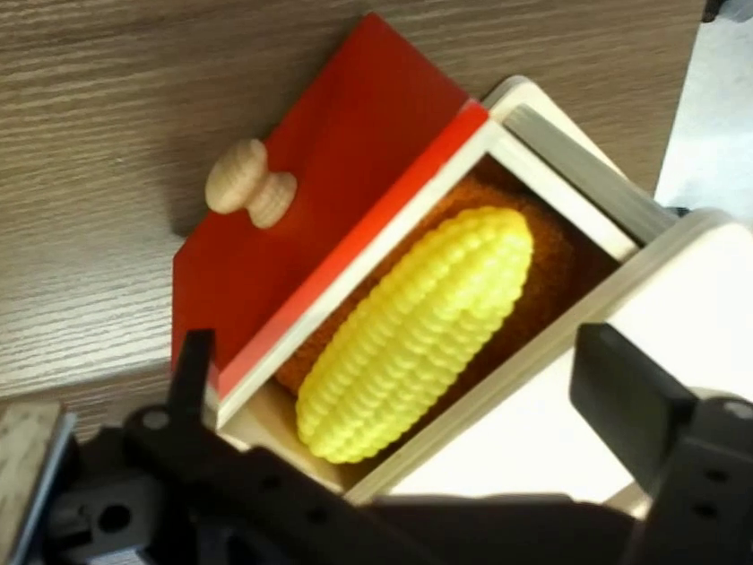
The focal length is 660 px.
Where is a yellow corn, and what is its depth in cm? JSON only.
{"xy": [428, 317], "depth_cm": 17.4}
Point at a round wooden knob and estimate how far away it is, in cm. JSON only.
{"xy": [245, 186], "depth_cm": 18.9}
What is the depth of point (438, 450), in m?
0.183
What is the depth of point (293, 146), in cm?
21.1
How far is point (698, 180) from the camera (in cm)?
128.3
